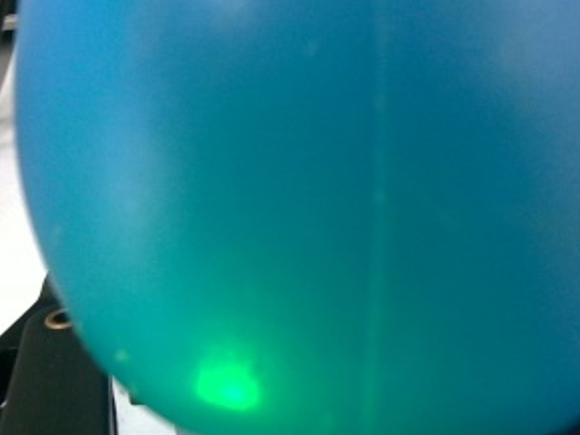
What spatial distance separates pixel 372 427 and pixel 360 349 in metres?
0.01

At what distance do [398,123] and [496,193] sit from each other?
15 millimetres

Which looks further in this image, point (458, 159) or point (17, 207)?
point (17, 207)

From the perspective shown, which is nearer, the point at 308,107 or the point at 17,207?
the point at 308,107

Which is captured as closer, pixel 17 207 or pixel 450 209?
pixel 450 209

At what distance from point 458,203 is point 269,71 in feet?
0.09

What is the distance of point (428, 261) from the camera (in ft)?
0.18

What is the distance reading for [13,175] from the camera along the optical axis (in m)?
0.32

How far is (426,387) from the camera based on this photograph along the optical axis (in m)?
0.06

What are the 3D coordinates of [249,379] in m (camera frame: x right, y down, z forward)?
(-0.006, 0.022, 0.060)

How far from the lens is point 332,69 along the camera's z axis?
4.9cm

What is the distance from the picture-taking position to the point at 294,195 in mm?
52

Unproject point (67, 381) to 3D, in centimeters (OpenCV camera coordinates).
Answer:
(-3.4, 2.5, 6.3)

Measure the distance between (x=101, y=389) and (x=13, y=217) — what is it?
288 millimetres

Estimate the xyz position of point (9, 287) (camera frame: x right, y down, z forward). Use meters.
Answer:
(-0.175, 0.044, 0.253)

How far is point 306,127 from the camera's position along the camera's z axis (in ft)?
0.16

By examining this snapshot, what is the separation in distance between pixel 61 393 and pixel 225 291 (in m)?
0.03

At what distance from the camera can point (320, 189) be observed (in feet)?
0.17

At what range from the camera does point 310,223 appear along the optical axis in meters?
0.05

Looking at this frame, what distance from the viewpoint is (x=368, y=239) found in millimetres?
54

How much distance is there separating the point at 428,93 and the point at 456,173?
10 millimetres
